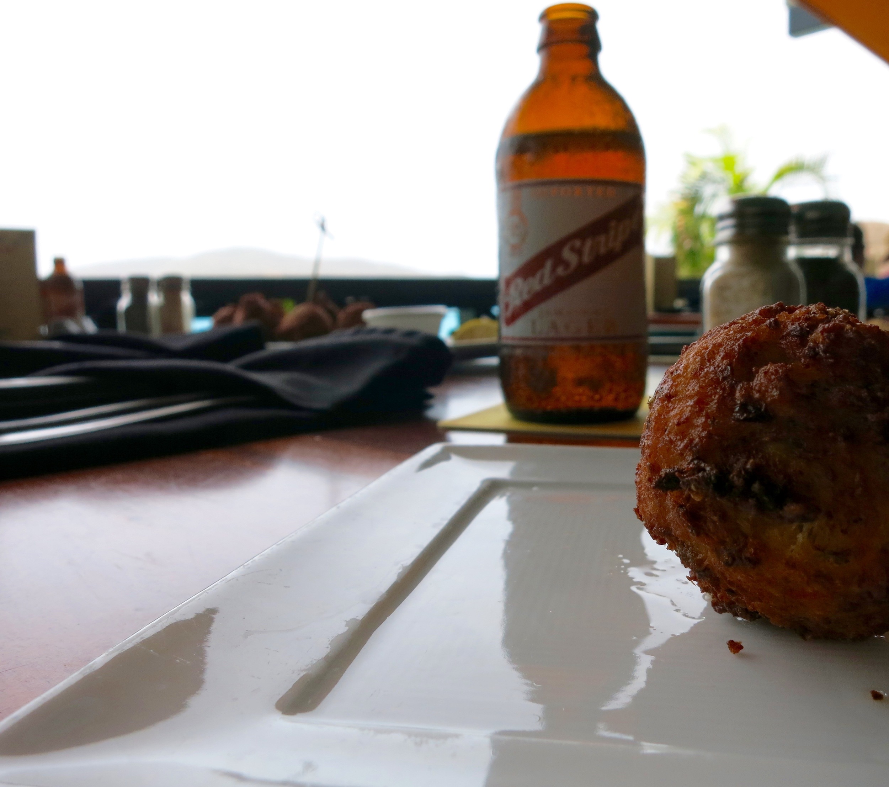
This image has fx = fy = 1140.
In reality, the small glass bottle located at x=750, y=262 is 53 millimetres wide.
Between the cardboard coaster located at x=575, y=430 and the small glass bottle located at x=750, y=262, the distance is 182 millimetres.
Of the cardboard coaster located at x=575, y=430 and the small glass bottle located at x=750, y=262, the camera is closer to the cardboard coaster.
